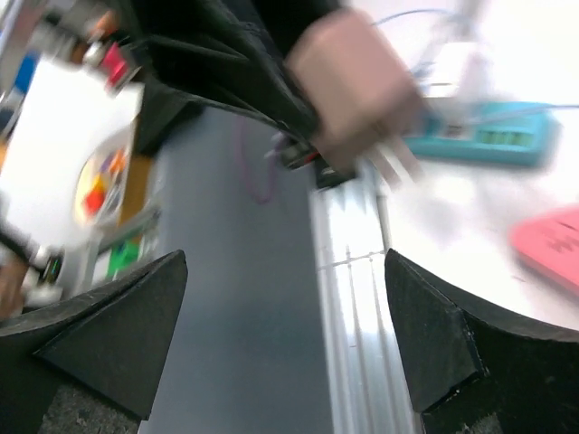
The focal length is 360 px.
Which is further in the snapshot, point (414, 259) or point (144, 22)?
point (414, 259)

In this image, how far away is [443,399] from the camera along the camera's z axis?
0.088 m

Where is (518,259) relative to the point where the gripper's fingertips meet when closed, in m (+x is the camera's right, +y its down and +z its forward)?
(0.203, 0.021, 0.165)

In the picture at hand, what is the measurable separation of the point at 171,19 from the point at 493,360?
158 mm

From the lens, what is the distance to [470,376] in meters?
0.074

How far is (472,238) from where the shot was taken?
0.346m

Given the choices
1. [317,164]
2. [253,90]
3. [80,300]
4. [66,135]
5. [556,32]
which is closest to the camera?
[80,300]

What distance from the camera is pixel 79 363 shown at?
0.077 meters

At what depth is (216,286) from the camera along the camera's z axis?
58.7 centimetres

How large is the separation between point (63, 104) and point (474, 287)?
1.948 m

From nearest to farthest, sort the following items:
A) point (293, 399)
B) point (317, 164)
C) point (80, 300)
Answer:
point (80, 300)
point (293, 399)
point (317, 164)

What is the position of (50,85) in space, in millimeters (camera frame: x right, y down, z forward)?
(-1241, -653, 1769)

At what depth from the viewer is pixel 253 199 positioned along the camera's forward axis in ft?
1.945

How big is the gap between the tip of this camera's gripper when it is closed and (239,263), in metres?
0.430

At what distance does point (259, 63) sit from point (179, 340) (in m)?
0.585

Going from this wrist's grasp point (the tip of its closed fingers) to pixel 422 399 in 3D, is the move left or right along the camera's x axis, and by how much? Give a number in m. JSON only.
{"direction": "right", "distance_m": 0.042}

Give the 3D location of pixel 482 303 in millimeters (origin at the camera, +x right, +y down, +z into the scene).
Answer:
(48, 23, 91)

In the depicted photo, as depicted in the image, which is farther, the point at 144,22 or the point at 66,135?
the point at 66,135

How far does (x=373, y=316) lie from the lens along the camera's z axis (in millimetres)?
389

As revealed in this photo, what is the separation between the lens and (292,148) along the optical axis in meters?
0.558

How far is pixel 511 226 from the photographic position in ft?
1.070

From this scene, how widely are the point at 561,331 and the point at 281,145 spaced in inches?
21.19

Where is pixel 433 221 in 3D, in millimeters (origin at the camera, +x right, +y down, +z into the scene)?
(146, 6, 378)

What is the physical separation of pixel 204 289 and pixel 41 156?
1.450m

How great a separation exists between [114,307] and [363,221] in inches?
14.47

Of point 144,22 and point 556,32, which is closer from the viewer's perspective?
point 144,22

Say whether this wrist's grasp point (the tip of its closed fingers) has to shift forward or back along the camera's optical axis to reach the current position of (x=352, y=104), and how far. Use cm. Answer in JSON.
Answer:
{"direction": "back", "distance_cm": 3.3}
